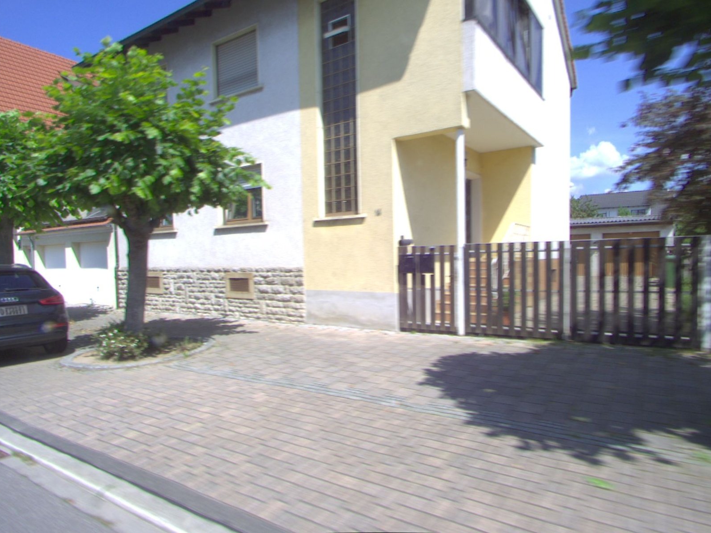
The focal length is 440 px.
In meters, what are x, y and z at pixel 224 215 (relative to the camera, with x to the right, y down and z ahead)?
(-3.34, -1.24, 11.36)

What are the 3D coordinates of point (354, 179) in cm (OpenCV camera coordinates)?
(0, -172, 901)

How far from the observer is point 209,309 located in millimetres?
11707

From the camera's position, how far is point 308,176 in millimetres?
9536

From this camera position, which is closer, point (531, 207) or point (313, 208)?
point (313, 208)

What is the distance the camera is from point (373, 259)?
8.64 m

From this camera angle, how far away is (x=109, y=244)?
47.9 feet

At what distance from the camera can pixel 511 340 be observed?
282 inches

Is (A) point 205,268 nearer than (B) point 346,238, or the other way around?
(B) point 346,238

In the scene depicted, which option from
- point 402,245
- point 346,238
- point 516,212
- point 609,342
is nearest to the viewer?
point 609,342

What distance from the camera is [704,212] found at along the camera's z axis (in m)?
6.20

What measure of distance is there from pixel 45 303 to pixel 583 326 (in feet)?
30.9

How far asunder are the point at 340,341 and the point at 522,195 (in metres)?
6.66

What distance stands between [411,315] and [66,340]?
6323mm

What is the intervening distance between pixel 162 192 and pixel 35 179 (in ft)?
6.51

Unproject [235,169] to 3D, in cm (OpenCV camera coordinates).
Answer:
(-197, -155, 739)

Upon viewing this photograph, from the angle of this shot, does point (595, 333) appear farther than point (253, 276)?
No

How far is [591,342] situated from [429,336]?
8.59ft

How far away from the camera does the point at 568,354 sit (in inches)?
241

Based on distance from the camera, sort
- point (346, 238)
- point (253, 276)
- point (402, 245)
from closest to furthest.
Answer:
point (402, 245) < point (346, 238) < point (253, 276)

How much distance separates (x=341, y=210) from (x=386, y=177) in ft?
4.71

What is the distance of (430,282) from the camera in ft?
31.0

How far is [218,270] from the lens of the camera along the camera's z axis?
37.4 ft
